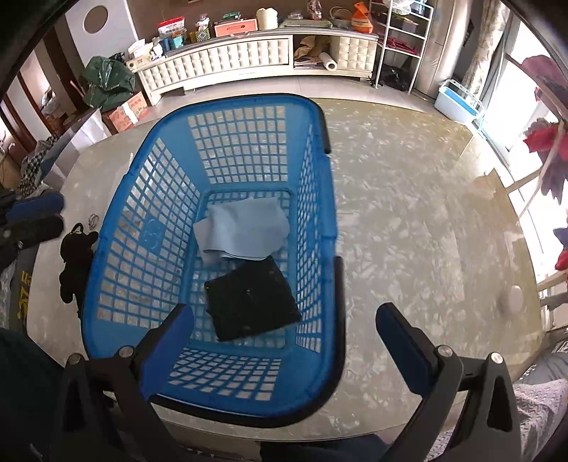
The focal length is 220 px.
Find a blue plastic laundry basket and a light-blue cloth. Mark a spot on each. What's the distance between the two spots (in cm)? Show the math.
Blue plastic laundry basket: at (227, 150), depth: about 23.0 cm
Light-blue cloth: at (249, 228), depth: about 23.4 cm
Offset in the image plane: about 9.6 cm
Depth offset = 23.4 - 23.0 = 0.4 cm
Straight-line distance = sqrt(offset in the image plane^2 + depth offset^2) = sqrt(9.6^2 + 0.4^2) = 9.6 cm
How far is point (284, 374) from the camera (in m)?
0.135
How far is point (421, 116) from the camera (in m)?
0.362
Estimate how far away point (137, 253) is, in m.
0.157
